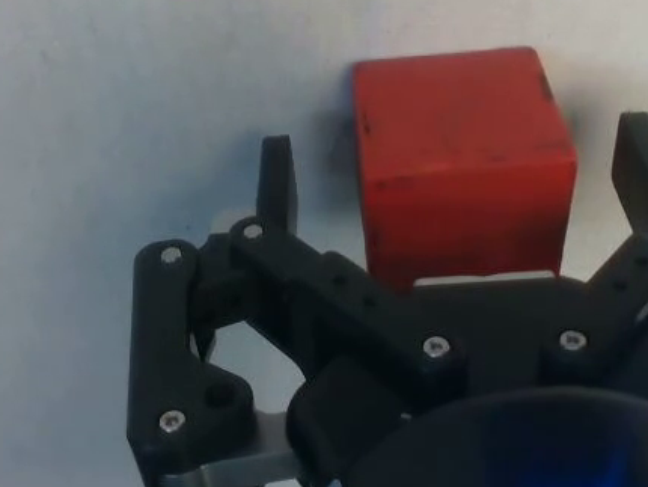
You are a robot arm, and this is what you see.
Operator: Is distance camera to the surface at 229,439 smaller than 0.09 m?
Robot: no
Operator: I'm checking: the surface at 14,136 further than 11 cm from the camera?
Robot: yes
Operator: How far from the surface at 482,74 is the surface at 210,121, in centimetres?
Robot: 7.7 cm
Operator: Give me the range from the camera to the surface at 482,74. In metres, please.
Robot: 0.240 m
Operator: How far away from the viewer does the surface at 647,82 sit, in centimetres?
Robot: 25.9 cm
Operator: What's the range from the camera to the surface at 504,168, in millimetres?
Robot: 213 mm
